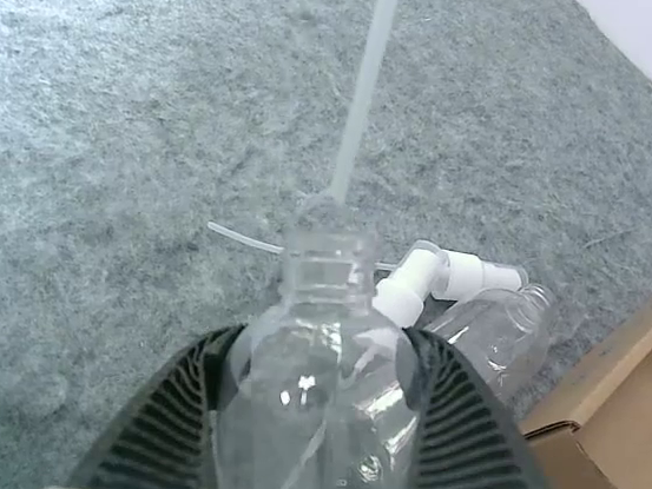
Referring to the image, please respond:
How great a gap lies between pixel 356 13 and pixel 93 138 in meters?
0.20

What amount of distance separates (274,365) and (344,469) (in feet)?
0.08

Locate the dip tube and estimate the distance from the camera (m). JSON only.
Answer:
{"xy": [362, 85], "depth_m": 0.319}

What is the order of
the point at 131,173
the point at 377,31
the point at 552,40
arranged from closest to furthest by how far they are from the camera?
the point at 131,173 < the point at 377,31 < the point at 552,40

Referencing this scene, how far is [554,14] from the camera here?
42.0 centimetres

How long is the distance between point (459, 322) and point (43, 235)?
7.21 inches

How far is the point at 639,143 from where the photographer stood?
0.37m

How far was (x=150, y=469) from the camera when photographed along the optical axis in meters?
0.09

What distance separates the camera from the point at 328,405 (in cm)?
10.8

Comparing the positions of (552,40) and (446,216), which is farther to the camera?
(552,40)

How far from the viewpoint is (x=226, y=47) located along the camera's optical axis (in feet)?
0.99

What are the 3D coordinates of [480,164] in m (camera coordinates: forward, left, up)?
(0.311, -0.091, 0.047)

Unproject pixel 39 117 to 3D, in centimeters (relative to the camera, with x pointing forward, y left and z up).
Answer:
(24.7, 12.9, 5.7)

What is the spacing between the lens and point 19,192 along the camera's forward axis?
22.5cm

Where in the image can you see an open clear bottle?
(318,380)

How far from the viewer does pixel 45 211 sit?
22.4 cm

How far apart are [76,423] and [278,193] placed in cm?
13.0

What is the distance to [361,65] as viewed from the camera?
0.33 metres

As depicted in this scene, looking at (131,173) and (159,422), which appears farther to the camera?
(131,173)
